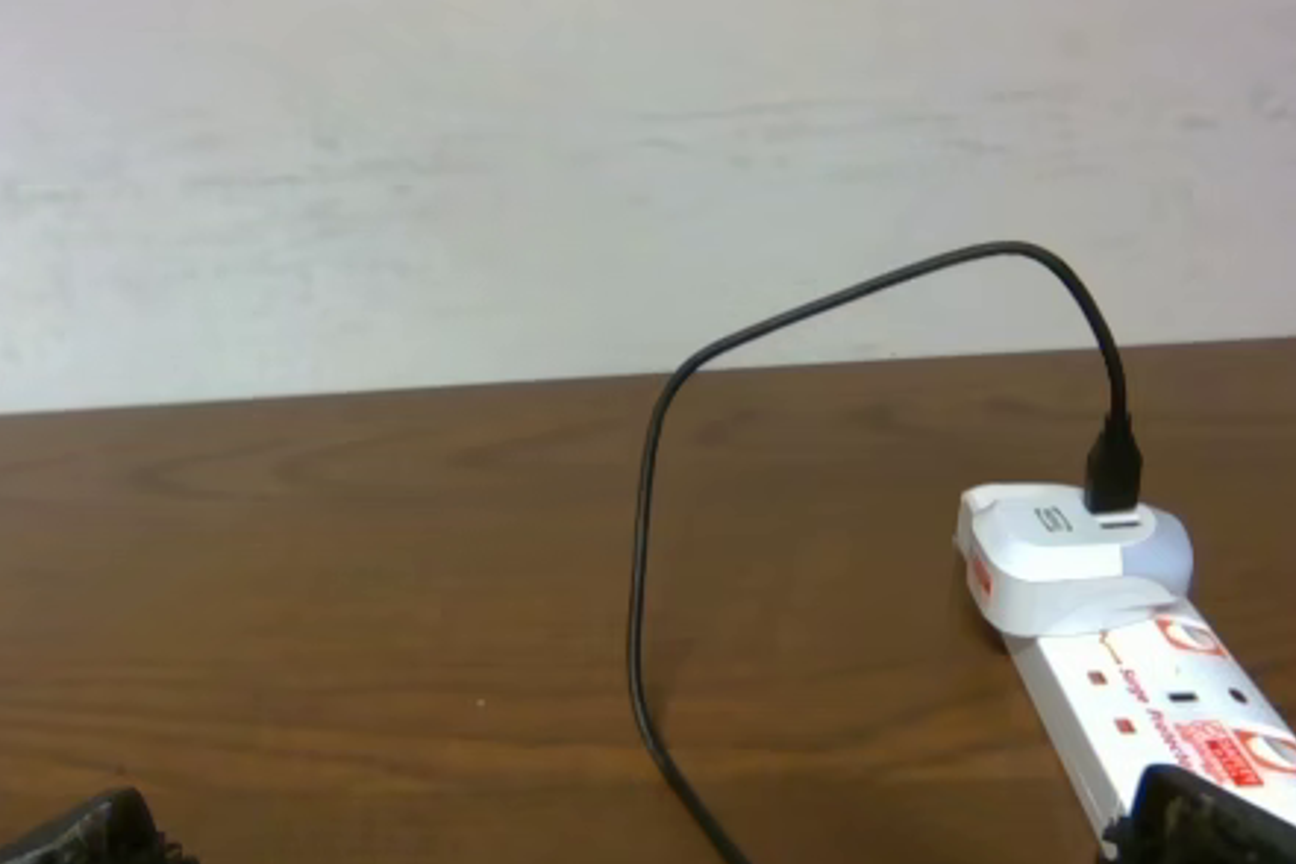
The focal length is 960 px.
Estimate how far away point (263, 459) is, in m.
0.56
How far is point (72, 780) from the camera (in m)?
0.34
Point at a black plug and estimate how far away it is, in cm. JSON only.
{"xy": [1115, 462], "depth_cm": 32.4}
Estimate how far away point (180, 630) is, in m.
0.42
